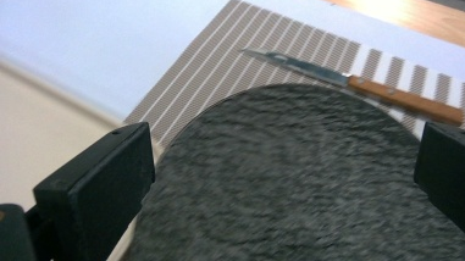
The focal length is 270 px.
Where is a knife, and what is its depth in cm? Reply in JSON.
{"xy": [441, 111], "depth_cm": 22.0}
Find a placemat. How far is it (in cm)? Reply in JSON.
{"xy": [284, 185], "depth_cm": 18.6}
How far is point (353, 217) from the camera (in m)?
0.18
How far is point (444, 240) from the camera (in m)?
0.17
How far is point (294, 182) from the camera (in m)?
0.19
